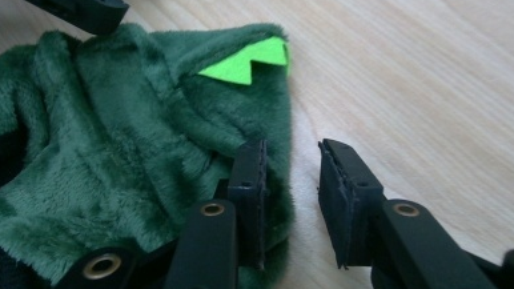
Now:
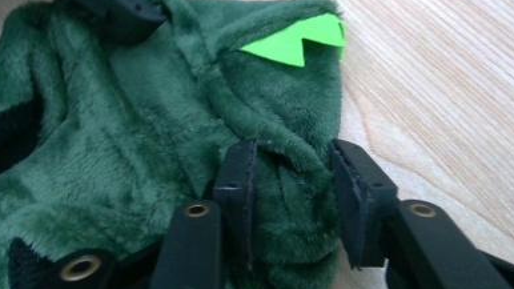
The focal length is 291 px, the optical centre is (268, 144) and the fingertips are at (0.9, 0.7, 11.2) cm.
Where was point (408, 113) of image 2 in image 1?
[352, 119]
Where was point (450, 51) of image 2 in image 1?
[390, 60]
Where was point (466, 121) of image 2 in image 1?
[405, 122]
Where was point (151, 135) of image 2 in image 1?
[117, 152]
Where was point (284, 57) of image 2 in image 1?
[235, 78]
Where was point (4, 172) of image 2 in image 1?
out of view
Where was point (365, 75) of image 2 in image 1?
[314, 87]
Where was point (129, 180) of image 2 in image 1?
[98, 192]
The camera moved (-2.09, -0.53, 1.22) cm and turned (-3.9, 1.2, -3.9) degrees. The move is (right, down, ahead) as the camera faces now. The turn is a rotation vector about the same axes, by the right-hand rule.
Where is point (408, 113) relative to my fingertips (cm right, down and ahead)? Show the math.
Same point in image 1: (352, 119)
Lens distortion: small
Corrected for the turn = (352, 119) rotated by (3.9, -1.2, 3.9) degrees = (348, 105)
Parallax in x = 348 - 408 = -60 px
Pixels from centre = 348 - 268 = 80 px
Depth = (focal length * move right - pixels from centre * move ahead) / parallax = (291 * (-2.09) - 80 * 1.22) / (-60) = (-608.19 - 97.6) / (-60) = -705.79 / (-60) = 11.8 cm
Right of the camera = (x - centre x) * depth / focal length = (408 - 268) * 11.8 / 291 = 5.7 cm
Down from the camera = (y - centre y) * depth / focal length = (113 - 144) * 11.8 / 291 = -1.3 cm
From the fingertips = (right, down, depth) - fingertips = (5.7, -1.3, 11.8) - (0.9, 0.7, 11.2) = (4.8, -2.0, 0.6) cm
Between the fingers? maybe
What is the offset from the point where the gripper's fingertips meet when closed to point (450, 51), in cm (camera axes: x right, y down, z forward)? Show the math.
Same point in image 1: (390, 60)
Lens distortion: small
Corrected for the turn = (390, 60) rotated by (3.9, -1.2, 3.9) degrees = (392, 47)
Parallax in x = 392 - 450 = -58 px
Pixels from centre = 392 - 268 = 124 px
Depth = (focal length * move right - pixels from centre * move ahead) / parallax = (291 * (-2.09) - 124 * 1.22) / (-58) = (-608.19 - 151.28) / (-58) = -759.47 / (-58) = 13.1 cm
Right of the camera ≈ 8.3 cm
Down from the camera ≈ -4.3 cm
From the fingertips = (right, down, depth) - fingertips = (8.3, -4.3, 13.1) - (0.9, 0.7, 11.2) = (7.4, -5.0, 1.9) cm
Between the fingers? no
